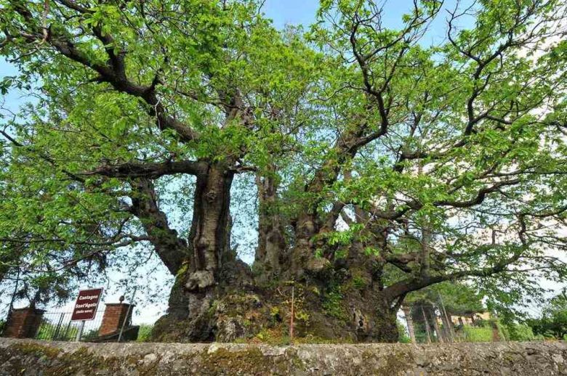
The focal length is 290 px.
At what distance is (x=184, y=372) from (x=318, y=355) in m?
1.07

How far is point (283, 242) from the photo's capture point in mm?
9398

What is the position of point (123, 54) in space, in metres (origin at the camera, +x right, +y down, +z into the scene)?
(-2.87, -2.42, 5.27)

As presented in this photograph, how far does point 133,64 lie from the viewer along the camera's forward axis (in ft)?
21.1

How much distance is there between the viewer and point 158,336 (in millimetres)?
6508

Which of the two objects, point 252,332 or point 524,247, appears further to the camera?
point 524,247

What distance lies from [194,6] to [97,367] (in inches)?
199

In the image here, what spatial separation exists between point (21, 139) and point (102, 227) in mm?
3205

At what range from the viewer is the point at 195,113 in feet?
17.6

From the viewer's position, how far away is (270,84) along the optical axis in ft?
19.9

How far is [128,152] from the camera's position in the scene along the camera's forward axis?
5.58m

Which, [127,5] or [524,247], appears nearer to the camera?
[127,5]

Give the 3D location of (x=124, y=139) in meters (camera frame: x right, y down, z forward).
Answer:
(-3.11, -0.95, 5.74)

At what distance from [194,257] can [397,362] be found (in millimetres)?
5331

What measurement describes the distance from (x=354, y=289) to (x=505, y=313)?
557cm

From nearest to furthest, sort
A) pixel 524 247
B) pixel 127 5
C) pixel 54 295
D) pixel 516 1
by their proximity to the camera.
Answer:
pixel 127 5
pixel 516 1
pixel 524 247
pixel 54 295

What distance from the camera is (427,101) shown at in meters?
7.25

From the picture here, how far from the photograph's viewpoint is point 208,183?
726 centimetres

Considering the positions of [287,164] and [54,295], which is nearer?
[287,164]

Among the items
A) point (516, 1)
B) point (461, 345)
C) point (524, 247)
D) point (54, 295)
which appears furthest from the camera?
point (54, 295)

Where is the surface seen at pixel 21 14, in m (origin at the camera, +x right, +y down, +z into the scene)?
(-3.75, -2.49, 4.19)

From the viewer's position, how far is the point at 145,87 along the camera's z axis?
5.80m

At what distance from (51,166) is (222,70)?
4.29 metres
